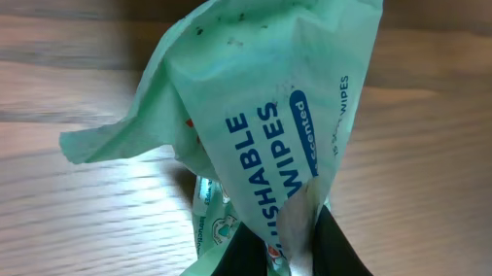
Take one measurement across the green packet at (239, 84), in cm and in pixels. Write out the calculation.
Real size ≈ 5.5 cm
Edge pixels: (178, 22), (332, 180)
Size in the image = sqrt((332 - 178)^2 + (180 - 22)^2) = 221 px
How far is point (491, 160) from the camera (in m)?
0.14
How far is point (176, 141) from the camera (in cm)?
7.5
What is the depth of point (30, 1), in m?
0.08
